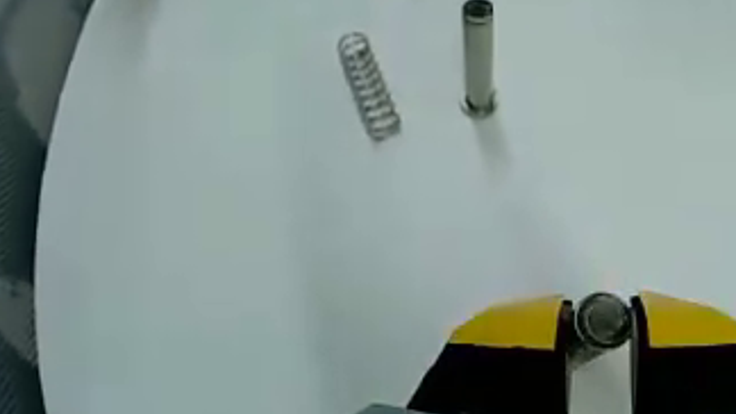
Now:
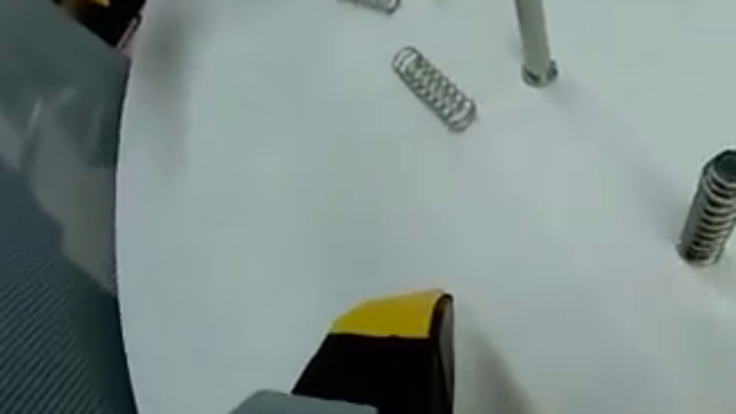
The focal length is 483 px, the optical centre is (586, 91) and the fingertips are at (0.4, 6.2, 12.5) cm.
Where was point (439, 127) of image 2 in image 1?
[360, 129]
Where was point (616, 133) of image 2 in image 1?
[530, 194]
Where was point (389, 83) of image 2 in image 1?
[332, 63]
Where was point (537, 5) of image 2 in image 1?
[487, 40]
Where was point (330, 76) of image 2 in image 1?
[280, 35]
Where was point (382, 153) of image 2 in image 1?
[299, 138]
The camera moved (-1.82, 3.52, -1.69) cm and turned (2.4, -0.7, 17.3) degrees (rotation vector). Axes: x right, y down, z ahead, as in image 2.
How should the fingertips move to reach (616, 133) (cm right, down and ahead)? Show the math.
In image 1: (530, 194)
Lens distortion: small
Without the rotation = (530, 194) rotated by (-2.4, 0.7, -17.3) degrees = (572, 226)
Shift in y = 226 - 133 = 93 px
Pixels from centre = 226 - 91 = 135 px
Depth = (focal length * move down - pixels from centre * move ahead) / shift = (483 * 3.52 - 135 * (-1.69)) / 93 = (1700.16 - (-228.15)) / 93 = 1928.31 / 93 = 20.7 cm
Right of the camera = (x - centre x) * depth / focal length = (616 - 586) * 20.7 / 483 = 1.3 cm
Down from the camera = (y - centre y) * depth / focal length = (133 - 91) * 20.7 / 483 = 1.8 cm
Offset = (right, down, depth) - fingertips = (1.3, 1.8, 20.7) - (0.4, 6.2, 12.5) = (0.9, -4.4, 8.2) cm
Between the fingers? no
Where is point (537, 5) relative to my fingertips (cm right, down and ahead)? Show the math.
In image 1: (487, 40)
Lens distortion: small
Without the rotation = (487, 40) rotated by (-2.4, 0.7, -17.3) degrees = (486, 91)
Shift in y = 91 - 5 = 86 px
Pixels from centre = 91 - 91 = 0 px
Depth = (focal length * move down - pixels from centre * move ahead) / shift = (483 * 3.52 - 0 * (-1.69)) / 86 = (1700.16 - 0) / 86 = 1700.16 / 86 = 19.8 cm
Right of the camera = (x - centre x) * depth / focal length = (537 - 586) * 19.8 / 483 = -2.0 cm
Down from the camera = (y - centre y) * depth / focal length = (5 - 91) * 19.8 / 483 = -3.5 cm
Offset = (right, down, depth) - fingertips = (-2.0, -3.5, 19.8) - (0.4, 6.2, 12.5) = (-2.4, -9.7, 7.3) cm
Between the fingers? no
